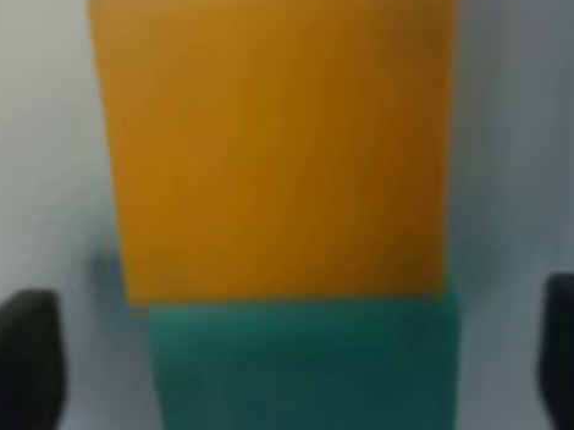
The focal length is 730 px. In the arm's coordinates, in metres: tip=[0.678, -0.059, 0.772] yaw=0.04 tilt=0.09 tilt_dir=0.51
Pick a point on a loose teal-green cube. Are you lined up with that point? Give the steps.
Loose teal-green cube: pixel (303, 363)
Going straight down, the gripper lands at: (292, 330)
Offset right in the picture ≈ -0.001 m
Offset up in the picture ≈ 0.008 m (as if seen from straight overhead; perspective puts the point's pixel below the landing spot)
Picture right, in the arm's axes = (cos(yaw), sin(yaw)) = (cos(0.04), sin(0.04)) = (0.999, 0.040)
Picture up, in the arm's axes = (-sin(yaw), cos(yaw)) = (-0.040, 0.999)
Move = offset right · picture right + offset up · picture up = -0.001 · (0.999, 0.040) + 0.008 · (-0.040, 0.999) = (-0.001, 0.008) m
Target = tip + move = (0.678, -0.059) + (-0.001, 0.008) = (0.677, -0.051) m
Length of the move = √((-0.001)² + 0.008²) = 0.008 m
Lined up (within 0.02 m)? 0.008 < 0.02, so yes
